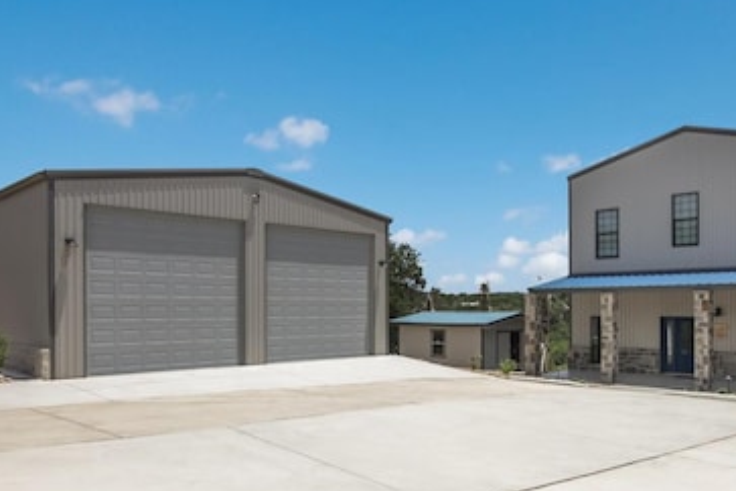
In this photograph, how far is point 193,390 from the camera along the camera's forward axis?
50.3 ft

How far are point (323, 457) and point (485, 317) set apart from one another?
2381cm

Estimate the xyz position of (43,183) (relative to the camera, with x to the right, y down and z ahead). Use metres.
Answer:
(-7.62, -1.37, 17.40)

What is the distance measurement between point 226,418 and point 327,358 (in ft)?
35.9

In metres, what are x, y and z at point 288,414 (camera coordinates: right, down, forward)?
(-1.29, 2.88, 11.12)

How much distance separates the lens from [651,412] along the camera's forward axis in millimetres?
11321

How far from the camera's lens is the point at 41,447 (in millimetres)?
8362

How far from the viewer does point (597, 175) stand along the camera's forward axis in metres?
23.8

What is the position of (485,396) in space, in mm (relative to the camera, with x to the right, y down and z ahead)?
(2637, 3380, 14131)

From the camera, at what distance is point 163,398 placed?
13.9 meters

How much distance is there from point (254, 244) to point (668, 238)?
1372cm

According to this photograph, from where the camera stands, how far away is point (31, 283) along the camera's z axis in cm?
1790

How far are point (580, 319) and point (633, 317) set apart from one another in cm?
207

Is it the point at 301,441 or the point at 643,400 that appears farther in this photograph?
the point at 643,400

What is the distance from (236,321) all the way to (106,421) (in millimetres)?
9162

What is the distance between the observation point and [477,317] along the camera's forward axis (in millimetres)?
31130

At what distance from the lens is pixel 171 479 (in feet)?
21.8

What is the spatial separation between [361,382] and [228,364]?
435 centimetres

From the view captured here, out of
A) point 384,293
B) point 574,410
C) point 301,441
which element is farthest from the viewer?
point 384,293

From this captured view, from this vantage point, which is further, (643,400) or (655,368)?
(655,368)

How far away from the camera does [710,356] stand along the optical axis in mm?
17760

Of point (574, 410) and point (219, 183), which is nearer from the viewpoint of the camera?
point (574, 410)

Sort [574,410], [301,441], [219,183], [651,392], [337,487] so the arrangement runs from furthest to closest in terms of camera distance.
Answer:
1. [219,183]
2. [651,392]
3. [574,410]
4. [301,441]
5. [337,487]
